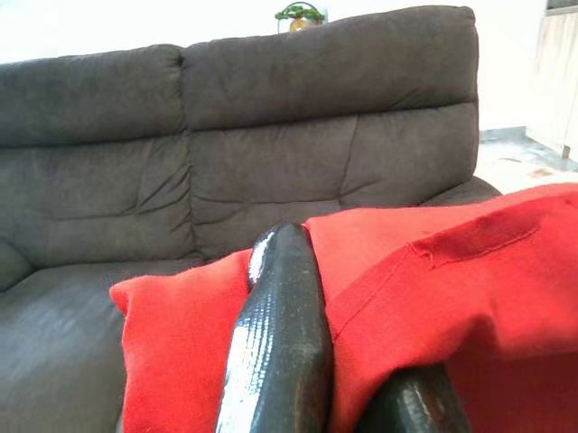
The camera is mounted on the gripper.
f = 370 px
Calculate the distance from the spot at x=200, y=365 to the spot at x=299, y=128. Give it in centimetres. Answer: 79
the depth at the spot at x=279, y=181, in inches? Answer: 33
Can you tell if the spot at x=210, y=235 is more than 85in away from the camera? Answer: No
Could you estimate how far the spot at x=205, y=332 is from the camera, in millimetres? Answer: 76
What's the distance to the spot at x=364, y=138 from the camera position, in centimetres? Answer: 81
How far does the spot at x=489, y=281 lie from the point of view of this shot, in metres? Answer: 0.06
